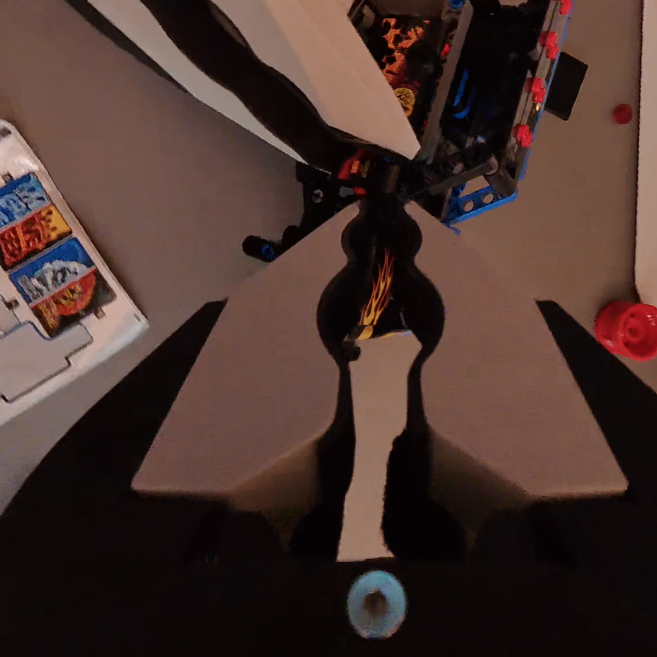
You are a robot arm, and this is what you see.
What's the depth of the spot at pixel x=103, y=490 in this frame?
70 mm
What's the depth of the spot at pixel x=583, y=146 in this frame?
251 mm
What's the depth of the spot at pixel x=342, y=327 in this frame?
104 mm
